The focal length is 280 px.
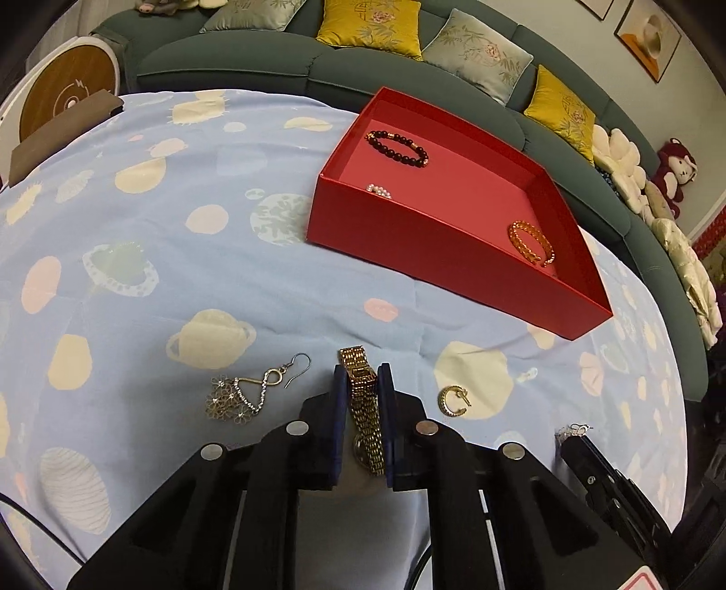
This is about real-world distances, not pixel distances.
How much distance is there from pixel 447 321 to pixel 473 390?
4.5 centimetres

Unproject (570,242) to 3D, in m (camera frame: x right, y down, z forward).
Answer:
(0.212, -0.065, 0.229)

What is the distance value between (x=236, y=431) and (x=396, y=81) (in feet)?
2.878

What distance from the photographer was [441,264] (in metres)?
0.162

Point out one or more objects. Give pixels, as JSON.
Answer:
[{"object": "red-edged sticker", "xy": [645, 583]}]

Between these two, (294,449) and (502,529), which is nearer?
(502,529)

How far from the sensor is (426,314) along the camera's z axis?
0.166 m

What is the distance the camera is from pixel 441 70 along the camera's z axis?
30.51 inches

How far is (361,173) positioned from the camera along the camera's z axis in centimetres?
22.3

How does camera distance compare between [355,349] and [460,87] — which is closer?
[355,349]

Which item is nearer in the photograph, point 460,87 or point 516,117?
point 460,87

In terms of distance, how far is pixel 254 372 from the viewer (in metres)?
0.122

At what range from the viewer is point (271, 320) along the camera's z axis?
138mm

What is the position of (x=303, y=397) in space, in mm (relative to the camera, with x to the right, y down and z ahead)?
(-28, 43, 123)

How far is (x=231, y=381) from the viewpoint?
11.6 cm

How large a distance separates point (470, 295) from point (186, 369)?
0.174 metres

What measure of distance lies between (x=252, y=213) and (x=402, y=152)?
7.11 inches

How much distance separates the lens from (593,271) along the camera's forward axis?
0.192 meters
